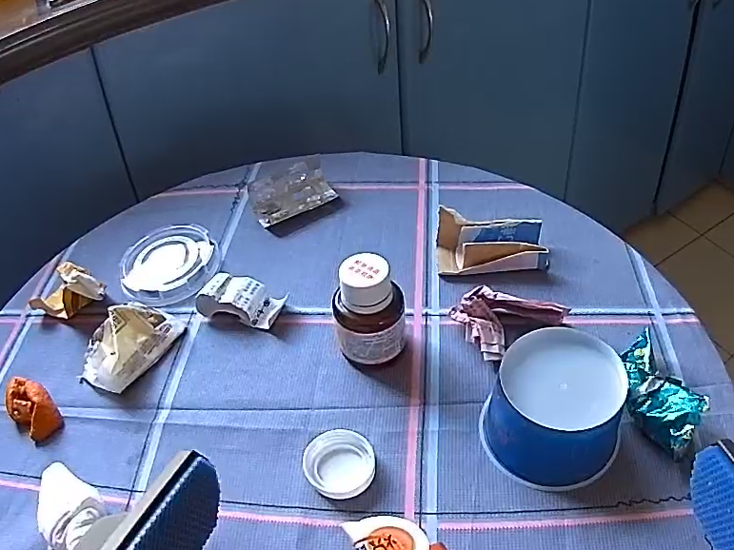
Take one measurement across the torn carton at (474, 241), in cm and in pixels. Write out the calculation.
Actual span: about 8.0 cm
Opposite edges: (436, 241), (539, 241)
Apparent span = 539 - 436 = 103 px
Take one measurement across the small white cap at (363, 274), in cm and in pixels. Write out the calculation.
Actual span: about 3.6 cm
Opposite edges: (360, 253), (369, 313)
Apparent span = sqrt((369 - 360)^2 + (313 - 253)^2) = 61 px
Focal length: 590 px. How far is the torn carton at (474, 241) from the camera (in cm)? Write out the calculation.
Distance from the camera = focal length * actual span / apparent span = 590 * 8.0 / 103 = 45.8 cm
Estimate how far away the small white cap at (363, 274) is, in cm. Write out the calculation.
Distance from the camera = focal length * actual span / apparent span = 590 * 3.6 / 61 = 34.8 cm
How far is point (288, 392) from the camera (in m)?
0.36
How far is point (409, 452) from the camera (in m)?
0.33
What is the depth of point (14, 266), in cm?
53.9
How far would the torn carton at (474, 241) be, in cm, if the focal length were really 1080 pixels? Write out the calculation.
Distance from the camera = focal length * actual span / apparent span = 1080 * 8.0 / 103 = 83.9 cm
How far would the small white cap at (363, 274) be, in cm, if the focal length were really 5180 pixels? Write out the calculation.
Distance from the camera = focal length * actual span / apparent span = 5180 * 3.6 / 61 = 305.7 cm
